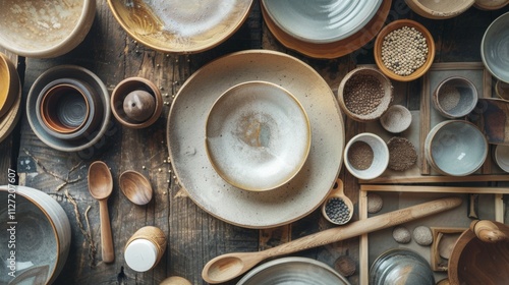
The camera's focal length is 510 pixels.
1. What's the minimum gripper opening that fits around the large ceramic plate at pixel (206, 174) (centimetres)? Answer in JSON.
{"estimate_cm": 26.6}
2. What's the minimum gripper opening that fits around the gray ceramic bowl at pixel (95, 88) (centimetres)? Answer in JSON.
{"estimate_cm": 12.9}
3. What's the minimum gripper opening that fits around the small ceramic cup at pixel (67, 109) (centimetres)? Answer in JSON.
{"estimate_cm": 9.1}
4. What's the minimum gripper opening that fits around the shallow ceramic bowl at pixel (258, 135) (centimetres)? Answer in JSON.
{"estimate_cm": 16.3}
